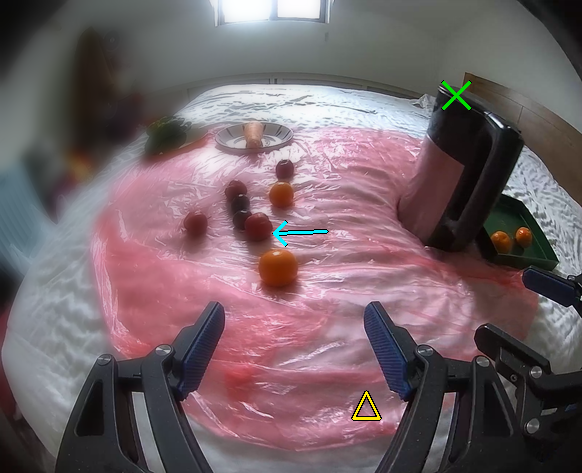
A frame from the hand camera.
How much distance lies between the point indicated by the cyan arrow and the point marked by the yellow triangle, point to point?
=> It's about 0.219 m.
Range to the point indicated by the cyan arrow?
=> I'd say 0.283 m.
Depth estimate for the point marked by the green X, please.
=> Maybe 0.156 m.
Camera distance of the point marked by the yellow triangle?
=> Somewhere near 0.132 m.
